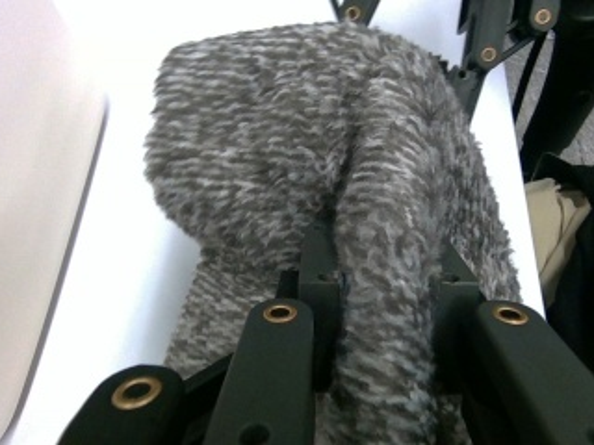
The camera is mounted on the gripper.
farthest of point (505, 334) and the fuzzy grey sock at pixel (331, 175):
The fuzzy grey sock at pixel (331, 175).
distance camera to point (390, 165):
8 cm.
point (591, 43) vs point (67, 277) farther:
Point (591, 43).
